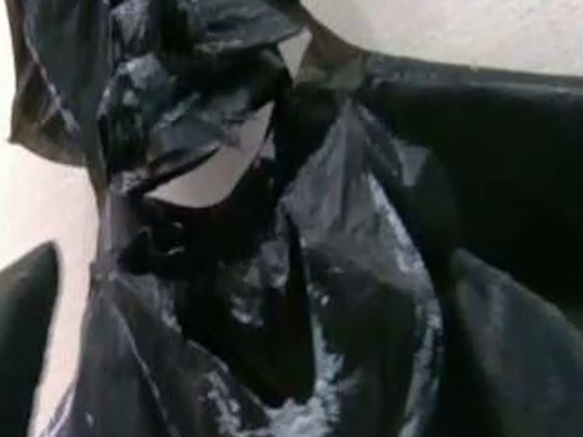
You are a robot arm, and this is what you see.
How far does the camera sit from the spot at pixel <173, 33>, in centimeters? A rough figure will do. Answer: I'd estimate 12 cm.
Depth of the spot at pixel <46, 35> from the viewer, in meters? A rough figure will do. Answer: 0.13 m or so.
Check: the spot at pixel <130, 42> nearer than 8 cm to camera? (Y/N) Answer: N
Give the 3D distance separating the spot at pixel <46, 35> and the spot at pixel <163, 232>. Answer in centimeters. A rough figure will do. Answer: Estimated: 4 cm.
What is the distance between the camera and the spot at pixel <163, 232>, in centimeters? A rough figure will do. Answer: Somewhere near 13 cm.
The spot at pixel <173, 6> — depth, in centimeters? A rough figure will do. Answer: Roughly 12 cm from the viewpoint.
